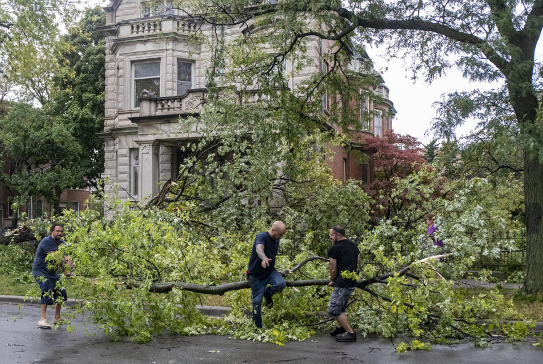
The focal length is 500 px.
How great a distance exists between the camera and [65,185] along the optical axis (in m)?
27.0

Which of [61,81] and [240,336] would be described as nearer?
[240,336]

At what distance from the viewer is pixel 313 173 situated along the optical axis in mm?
14781

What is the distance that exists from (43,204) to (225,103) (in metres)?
27.4

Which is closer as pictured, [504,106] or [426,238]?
[426,238]

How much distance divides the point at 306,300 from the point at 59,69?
16.4 metres

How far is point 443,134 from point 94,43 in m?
26.6

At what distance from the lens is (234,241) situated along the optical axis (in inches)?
444

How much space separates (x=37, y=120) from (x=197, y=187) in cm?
1759

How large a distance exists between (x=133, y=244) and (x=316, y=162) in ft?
29.8

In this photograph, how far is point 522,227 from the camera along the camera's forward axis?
17.4 m

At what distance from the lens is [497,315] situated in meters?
7.57

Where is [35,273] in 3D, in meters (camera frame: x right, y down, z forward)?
(-4.03, 1.56, 8.59)

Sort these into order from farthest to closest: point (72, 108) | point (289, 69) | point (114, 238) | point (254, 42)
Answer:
1. point (72, 108)
2. point (289, 69)
3. point (254, 42)
4. point (114, 238)

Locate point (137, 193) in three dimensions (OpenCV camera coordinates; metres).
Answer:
(-5.72, 0.48, 21.44)

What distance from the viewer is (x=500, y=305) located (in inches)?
296

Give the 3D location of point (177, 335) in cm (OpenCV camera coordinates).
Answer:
(-148, 242, 793)

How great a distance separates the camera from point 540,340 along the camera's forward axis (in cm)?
736

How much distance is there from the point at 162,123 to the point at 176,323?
12135 mm

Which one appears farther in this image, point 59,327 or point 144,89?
point 144,89

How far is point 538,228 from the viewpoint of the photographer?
10.1 metres

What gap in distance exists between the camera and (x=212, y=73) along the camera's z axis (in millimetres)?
11570

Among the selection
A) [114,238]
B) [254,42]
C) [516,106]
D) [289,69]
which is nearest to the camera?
[114,238]
